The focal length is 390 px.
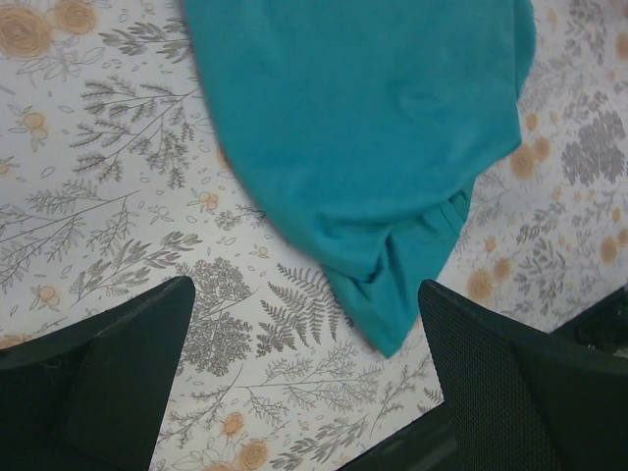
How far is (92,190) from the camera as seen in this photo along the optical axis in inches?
11.91

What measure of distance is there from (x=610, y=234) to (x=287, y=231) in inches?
20.41

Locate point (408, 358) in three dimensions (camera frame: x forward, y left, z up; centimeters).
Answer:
(42.7, -11.4, -13.3)

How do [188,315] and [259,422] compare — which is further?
[259,422]

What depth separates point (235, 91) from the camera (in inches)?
13.11

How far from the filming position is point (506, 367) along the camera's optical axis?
0.083 metres

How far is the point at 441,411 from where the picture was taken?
448 mm

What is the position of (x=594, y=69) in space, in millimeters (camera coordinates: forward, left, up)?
(539, -408, 241)

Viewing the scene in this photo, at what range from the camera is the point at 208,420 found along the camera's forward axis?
0.343 metres

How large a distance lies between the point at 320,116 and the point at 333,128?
1.6cm

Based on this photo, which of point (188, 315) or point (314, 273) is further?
point (314, 273)

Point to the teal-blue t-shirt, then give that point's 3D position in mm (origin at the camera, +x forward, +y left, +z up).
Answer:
(373, 147), at (364, -63, 86)

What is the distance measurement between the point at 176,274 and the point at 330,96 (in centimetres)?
21.4

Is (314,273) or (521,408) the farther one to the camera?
(314,273)

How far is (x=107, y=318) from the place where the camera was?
99 mm

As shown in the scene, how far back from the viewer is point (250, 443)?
0.359 metres

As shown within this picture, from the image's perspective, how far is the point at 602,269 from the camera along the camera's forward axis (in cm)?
56.1

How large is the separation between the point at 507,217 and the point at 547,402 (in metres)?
0.466
